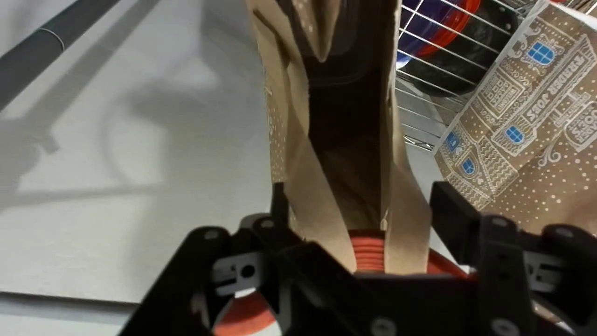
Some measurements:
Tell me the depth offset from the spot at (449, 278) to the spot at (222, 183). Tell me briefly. Something like 43.1 cm.
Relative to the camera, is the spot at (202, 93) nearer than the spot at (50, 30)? No
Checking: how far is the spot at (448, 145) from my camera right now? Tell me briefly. I'd estimate 63.1 cm.
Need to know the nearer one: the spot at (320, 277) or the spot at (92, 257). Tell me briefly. Going with the spot at (320, 277).
